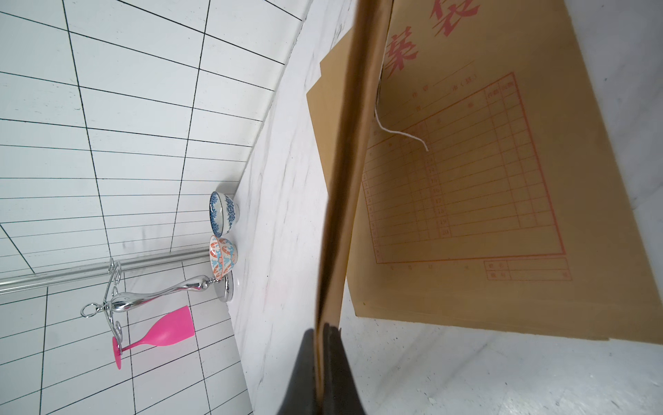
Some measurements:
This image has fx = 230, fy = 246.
Q: Estimate the real-world distance between the surface at column 172, row 384 and the surface at column 277, row 28.
A: about 0.903 metres
Q: How much distance separates the camera from the surface at column 142, row 47?
A: about 0.340 metres
Q: Give an estimate of the distance between the surface at column 101, row 170 and the surface at column 492, row 120.
A: about 0.657 metres
Q: Check which of the surface at column 277, row 28 and the surface at column 101, row 170 is farther from the camera.
A: the surface at column 101, row 170
Q: Can you see whether the surface at column 492, row 120 or the surface at column 172, row 384 is farther from the camera?
A: the surface at column 172, row 384
